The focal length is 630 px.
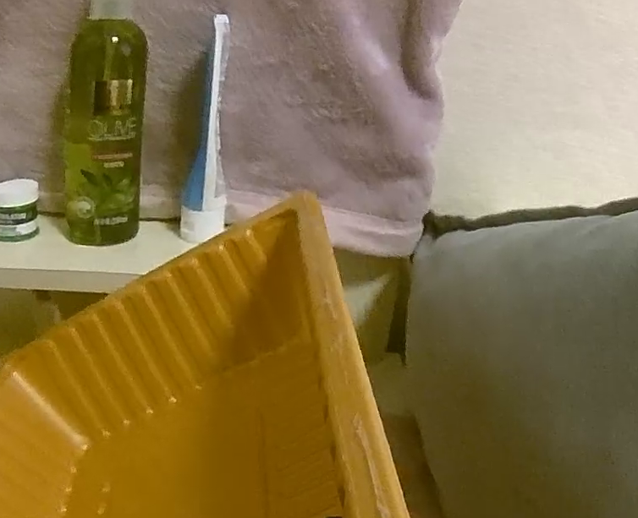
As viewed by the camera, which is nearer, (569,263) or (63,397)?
(569,263)

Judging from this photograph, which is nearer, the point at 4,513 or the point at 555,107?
the point at 4,513

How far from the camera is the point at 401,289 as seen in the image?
44.7 cm

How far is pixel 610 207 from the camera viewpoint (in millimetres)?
297

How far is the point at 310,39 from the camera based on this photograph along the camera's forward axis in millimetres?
371

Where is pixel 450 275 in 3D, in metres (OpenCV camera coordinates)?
(0.076, 0.008, 0.359)

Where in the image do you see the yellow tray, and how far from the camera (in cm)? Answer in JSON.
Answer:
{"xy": [161, 438], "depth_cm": 28.7}

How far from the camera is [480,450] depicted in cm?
28.2

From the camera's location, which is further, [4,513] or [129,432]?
[129,432]

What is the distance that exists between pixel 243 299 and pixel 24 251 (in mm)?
158

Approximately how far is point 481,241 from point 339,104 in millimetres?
123

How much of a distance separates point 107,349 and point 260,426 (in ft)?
0.310

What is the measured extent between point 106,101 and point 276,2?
11.5 cm

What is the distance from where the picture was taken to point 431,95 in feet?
1.308

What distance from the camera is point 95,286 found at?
33.8 cm

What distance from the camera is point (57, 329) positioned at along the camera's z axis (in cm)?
29.8

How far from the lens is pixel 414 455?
0.360 meters

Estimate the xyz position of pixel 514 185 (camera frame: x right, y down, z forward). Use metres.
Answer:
(0.148, -0.060, 0.467)
